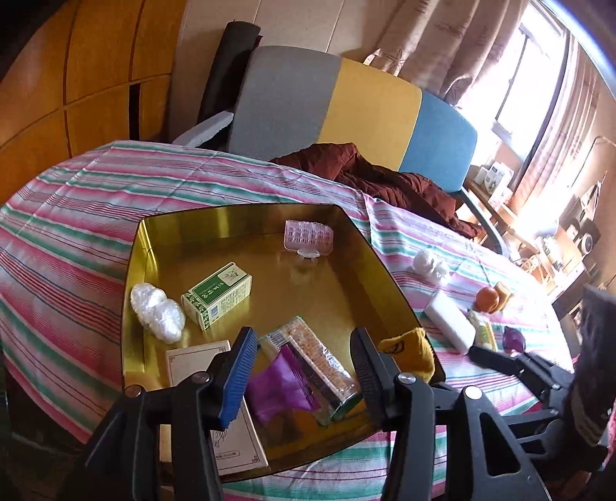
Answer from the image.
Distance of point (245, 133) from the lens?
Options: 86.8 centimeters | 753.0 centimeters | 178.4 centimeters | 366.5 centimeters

86.8 centimeters

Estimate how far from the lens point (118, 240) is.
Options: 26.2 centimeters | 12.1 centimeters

26.2 centimeters

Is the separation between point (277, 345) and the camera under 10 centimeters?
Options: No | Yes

No

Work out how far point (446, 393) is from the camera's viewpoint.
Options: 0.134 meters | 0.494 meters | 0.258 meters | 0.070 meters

0.070 meters

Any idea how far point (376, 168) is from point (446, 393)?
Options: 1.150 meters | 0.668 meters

0.668 meters

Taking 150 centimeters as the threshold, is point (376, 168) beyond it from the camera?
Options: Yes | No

No

